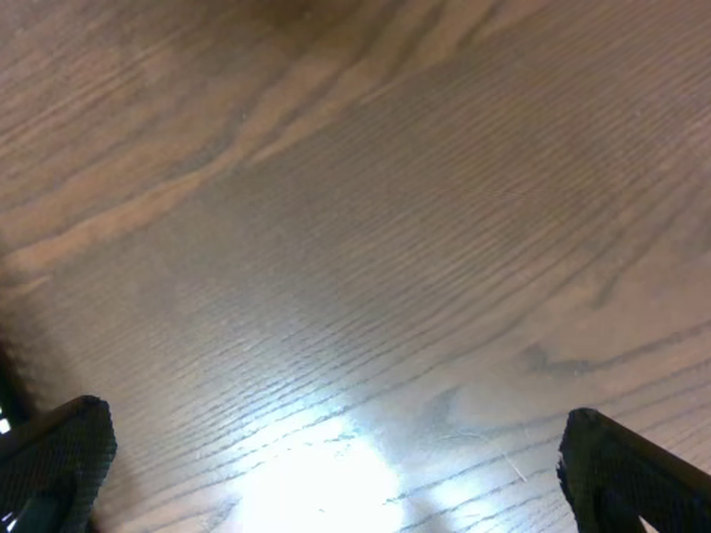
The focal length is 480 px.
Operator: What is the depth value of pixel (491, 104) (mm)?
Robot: About 290 mm from the camera.
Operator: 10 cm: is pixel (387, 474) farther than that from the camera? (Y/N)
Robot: Y
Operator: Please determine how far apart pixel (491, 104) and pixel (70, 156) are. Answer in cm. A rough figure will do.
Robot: Approximately 25 cm.
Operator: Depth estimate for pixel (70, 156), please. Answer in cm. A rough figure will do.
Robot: Close to 28 cm.
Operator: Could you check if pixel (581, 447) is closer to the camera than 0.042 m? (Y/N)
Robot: N
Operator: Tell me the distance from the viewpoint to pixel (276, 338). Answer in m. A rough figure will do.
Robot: Roughly 0.30 m.
